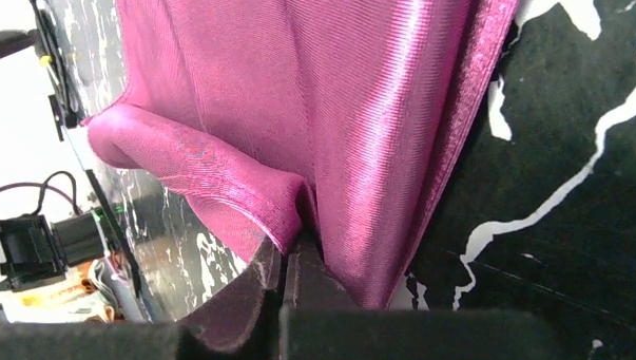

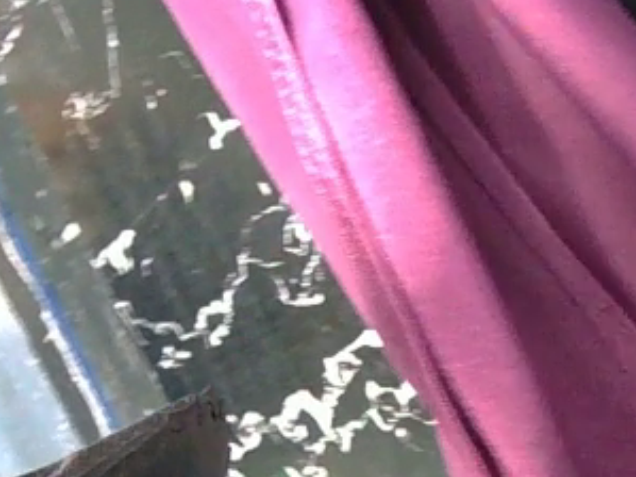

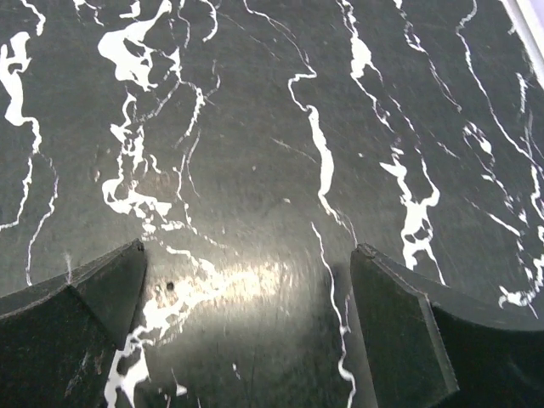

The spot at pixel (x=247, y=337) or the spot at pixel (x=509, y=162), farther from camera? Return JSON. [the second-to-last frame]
{"result": "spot at pixel (x=247, y=337)"}

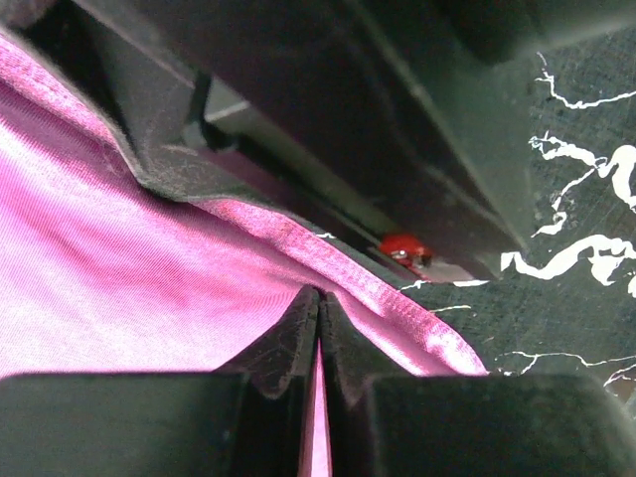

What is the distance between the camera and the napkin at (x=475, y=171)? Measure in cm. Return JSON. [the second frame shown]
{"result_cm": 16.3}

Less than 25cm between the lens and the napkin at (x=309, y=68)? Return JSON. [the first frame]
{"result": true}

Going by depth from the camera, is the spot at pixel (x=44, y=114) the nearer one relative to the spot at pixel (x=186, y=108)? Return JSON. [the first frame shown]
{"result": false}

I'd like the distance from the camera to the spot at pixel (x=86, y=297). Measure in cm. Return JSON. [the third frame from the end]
{"result_cm": 38.8}

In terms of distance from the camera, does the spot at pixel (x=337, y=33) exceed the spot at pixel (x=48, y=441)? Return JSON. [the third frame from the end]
{"result": false}

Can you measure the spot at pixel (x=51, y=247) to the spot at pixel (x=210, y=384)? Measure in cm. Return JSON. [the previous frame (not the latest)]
{"result_cm": 8.6}

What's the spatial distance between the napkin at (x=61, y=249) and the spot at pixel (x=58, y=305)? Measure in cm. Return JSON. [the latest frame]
{"result_cm": 2.0}

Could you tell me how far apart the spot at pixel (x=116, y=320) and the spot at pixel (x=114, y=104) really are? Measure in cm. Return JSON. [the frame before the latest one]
{"result_cm": 10.6}

